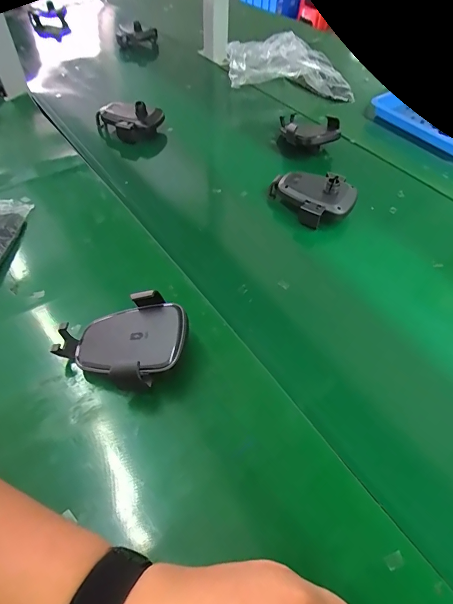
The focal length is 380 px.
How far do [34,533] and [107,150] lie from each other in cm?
62.2

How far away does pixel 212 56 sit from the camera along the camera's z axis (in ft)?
2.92

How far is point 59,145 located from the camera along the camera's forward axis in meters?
0.62

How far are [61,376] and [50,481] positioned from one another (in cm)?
9.3

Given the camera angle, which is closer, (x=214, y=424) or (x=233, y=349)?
(x=214, y=424)

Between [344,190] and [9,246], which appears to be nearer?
[9,246]

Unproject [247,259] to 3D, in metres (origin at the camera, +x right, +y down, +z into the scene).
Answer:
(0.067, -0.134, 1.188)

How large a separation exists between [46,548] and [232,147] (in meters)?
1.01

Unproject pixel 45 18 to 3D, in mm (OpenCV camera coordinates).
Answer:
(-497, -780, 1034)

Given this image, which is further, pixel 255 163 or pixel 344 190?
pixel 255 163

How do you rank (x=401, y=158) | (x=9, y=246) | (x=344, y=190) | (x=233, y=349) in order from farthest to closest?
1. (x=401, y=158)
2. (x=344, y=190)
3. (x=9, y=246)
4. (x=233, y=349)

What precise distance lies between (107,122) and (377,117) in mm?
498

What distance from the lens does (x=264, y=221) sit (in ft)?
3.80

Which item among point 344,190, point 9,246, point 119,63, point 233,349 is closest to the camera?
point 233,349

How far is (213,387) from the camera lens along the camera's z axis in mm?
345

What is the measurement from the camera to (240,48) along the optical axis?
0.74 metres

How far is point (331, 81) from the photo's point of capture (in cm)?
76.6

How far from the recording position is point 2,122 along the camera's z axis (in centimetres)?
70.4

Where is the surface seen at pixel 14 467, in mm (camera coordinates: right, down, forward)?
(-164, 128, 291)

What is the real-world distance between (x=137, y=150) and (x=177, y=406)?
20.88 inches

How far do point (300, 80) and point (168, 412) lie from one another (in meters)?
0.75

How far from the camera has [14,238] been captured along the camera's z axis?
0.45m

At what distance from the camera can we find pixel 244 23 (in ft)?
2.84
